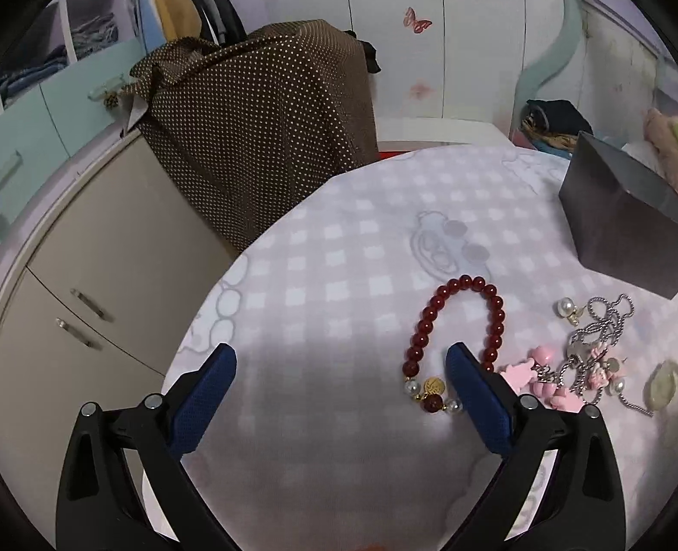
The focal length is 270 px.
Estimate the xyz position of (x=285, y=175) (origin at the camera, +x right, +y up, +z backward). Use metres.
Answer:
(-0.117, 0.220, -0.546)

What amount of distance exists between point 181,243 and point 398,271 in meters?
0.714

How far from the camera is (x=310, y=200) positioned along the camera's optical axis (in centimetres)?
20.0

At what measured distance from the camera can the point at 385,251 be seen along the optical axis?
0.159 meters

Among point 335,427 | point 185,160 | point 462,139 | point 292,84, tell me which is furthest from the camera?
point 462,139

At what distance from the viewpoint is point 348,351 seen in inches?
4.89

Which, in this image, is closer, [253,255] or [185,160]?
[253,255]

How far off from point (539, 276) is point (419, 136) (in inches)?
38.44

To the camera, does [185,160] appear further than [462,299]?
Yes

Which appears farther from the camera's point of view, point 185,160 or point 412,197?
point 185,160

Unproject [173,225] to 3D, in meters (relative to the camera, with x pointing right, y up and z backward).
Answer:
(-0.461, 0.137, -0.627)

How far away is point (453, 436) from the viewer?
0.298 feet

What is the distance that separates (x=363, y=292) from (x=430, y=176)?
0.125 m

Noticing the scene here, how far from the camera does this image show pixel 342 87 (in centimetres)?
49.2

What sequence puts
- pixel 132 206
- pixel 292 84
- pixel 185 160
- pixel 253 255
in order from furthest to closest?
pixel 185 160 → pixel 132 206 → pixel 292 84 → pixel 253 255

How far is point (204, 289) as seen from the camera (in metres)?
0.771

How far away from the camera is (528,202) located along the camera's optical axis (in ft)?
0.558

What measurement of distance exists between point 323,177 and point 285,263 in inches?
16.20

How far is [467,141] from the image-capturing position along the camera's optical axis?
0.860 m

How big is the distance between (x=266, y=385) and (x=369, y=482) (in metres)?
0.067

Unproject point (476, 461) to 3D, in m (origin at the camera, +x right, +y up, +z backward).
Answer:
(0.058, -0.080, -0.081)

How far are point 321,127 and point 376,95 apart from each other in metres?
0.800

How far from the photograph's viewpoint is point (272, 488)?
0.086 meters
